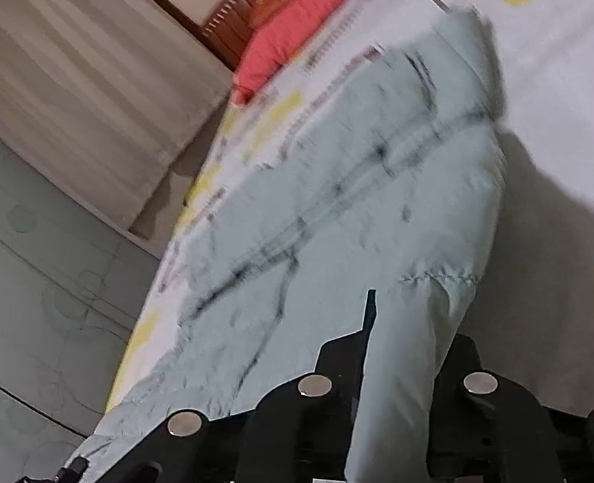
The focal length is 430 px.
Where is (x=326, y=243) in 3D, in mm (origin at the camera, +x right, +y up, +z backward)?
(24, -2, -353)

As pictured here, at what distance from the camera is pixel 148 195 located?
8.242ft

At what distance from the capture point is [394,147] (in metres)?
0.346

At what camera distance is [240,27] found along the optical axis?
1829 mm

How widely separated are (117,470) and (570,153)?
10.19 inches

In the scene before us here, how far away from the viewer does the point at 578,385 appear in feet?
0.473

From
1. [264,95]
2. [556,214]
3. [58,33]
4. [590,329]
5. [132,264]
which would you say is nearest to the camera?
[590,329]

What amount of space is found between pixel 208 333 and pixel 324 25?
1161mm

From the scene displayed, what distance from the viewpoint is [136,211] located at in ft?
8.556

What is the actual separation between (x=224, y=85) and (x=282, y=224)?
1.709m

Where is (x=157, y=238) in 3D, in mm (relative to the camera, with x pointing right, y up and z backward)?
(-970, 7, -2828)

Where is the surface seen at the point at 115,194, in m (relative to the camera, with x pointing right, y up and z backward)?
(-1.172, 0.264, -2.523)

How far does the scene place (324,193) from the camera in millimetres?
405

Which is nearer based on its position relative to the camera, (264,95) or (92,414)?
(264,95)

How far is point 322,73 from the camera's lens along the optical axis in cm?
83.2

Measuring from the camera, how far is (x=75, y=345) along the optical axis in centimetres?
212.1

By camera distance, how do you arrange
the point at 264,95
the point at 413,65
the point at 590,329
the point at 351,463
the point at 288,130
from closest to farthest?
the point at 351,463
the point at 590,329
the point at 413,65
the point at 288,130
the point at 264,95

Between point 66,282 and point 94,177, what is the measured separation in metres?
0.656

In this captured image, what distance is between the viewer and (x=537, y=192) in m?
0.219

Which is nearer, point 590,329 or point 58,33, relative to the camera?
point 590,329

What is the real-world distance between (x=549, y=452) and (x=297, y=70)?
1.207 metres

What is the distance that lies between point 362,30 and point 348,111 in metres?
0.428

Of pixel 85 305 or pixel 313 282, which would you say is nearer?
pixel 313 282
